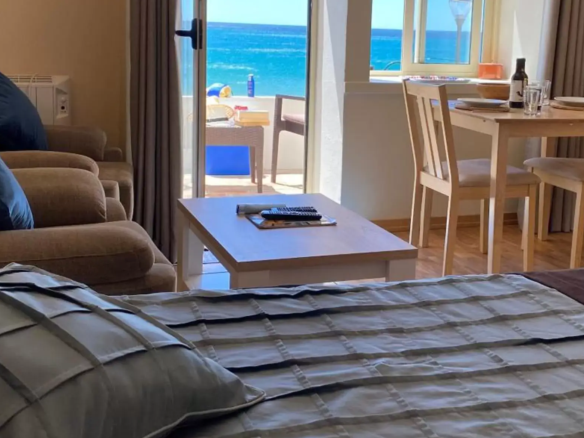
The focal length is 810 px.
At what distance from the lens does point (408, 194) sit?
4660 mm

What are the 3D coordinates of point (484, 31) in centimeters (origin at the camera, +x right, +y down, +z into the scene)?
(125, -121, 508)

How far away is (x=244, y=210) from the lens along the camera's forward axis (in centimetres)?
285

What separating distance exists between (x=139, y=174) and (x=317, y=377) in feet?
8.89

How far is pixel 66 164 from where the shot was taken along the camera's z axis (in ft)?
10.0

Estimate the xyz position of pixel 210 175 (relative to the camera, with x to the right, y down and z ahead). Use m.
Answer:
(-0.72, -0.39, 7.32)

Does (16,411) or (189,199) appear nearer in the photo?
(16,411)

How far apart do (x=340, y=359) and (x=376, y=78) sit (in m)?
3.74

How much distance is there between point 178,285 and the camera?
3.21m

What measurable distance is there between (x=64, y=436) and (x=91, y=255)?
4.01 feet

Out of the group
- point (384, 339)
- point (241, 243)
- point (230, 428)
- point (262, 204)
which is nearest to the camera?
point (230, 428)

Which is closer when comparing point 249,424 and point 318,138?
point 249,424

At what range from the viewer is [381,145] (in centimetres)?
455

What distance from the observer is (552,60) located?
4446 mm

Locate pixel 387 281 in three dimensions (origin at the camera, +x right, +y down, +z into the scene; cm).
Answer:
(29, 19, 248)

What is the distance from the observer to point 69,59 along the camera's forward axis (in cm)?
423

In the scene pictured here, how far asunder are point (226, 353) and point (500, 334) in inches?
19.6

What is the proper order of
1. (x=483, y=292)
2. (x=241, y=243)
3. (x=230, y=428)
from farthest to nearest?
(x=241, y=243), (x=483, y=292), (x=230, y=428)

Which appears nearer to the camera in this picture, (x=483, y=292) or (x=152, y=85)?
(x=483, y=292)

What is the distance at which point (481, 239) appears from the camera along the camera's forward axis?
14.1ft

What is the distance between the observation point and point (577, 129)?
11.2 ft

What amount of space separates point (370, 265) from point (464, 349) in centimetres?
98

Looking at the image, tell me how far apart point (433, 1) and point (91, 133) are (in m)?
2.39
